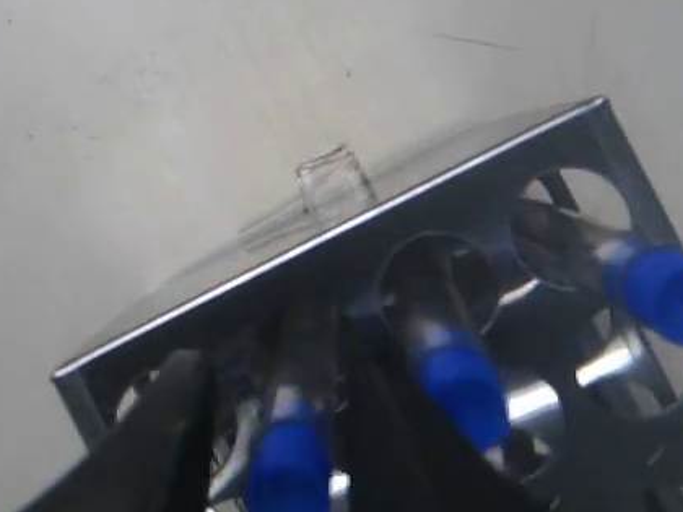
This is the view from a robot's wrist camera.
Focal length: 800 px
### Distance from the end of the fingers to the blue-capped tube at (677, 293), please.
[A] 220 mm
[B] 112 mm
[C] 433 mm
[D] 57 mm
[D]

